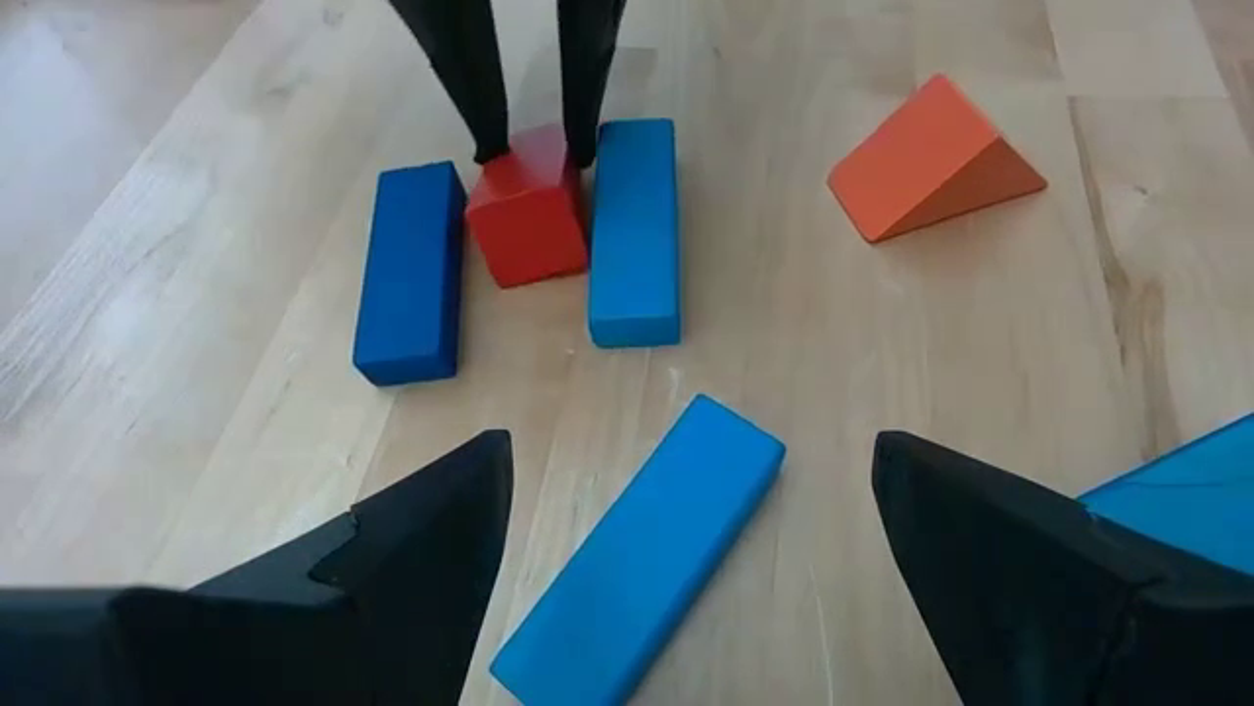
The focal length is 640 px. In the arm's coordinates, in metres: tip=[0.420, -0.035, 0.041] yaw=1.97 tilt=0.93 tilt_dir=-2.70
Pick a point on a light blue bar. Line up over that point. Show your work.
Light blue bar: at (637, 540)
Going straight down, the gripper lands at: (689, 529)
Error right in the image ≈ -0.011 m
Error up in the image ≈ -0.002 m
Image right, in the arm's axes = (cos(yaw), sin(yaw)) = (cos(1.97), sin(1.97)) = (-0.389, 0.921)
Image up, in the arm's axes = (-sin(yaw), cos(yaw)) = (-0.921, -0.389)
Move = error right * image right + error up * image up = -0.011 * (-0.389, 0.921) + (-0.002) * (-0.921, -0.389) = (0.006, -0.009) m
New position = tip + move = (0.420, -0.035) + (0.006, -0.009) = (0.426, -0.044) m
Distance to move = sqrt(0.006^2 + (-0.009)^2) = 0.011 m
Lined up before the move (within 0.02 m)? 0.011 < 0.02, so yes
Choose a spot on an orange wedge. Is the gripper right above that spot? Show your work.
Orange wedge: at (939, 161)
Going straight down, the gripper lands at: (689, 529)
Error right in the image ≈ 0.074 m
Error up in the image ≈ 0.096 m
Image right, in the arm's axes = (cos(yaw), sin(yaw)) = (cos(1.97), sin(1.97)) = (-0.389, 0.921)
Image up, in the arm's axes = (-sin(yaw), cos(yaw)) = (-0.921, -0.389)
Move = error right * image right + error up * image up = 0.074 * (-0.389, 0.921) + 0.096 * (-0.921, -0.389) = (-0.117, 0.031) m
New position = tip + move = (0.420, -0.035) + (-0.117, 0.031) = (0.303, -0.004) m
Distance to move = sqrt((-0.117)^2 + 0.031^2) = 0.121 m
Lined up (within 0.02 m)? 0.121 >= 0.02, so no
